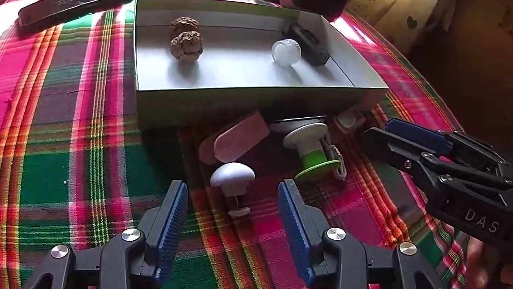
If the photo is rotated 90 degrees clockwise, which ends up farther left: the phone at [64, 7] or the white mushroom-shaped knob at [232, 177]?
the white mushroom-shaped knob
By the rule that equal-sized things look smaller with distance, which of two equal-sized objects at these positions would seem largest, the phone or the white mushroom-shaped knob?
the white mushroom-shaped knob
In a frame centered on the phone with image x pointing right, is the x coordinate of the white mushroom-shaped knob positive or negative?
positive
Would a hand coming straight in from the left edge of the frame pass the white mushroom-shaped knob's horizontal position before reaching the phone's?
no
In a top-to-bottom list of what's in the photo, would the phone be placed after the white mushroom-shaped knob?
no
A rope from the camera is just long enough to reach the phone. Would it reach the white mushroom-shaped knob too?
yes
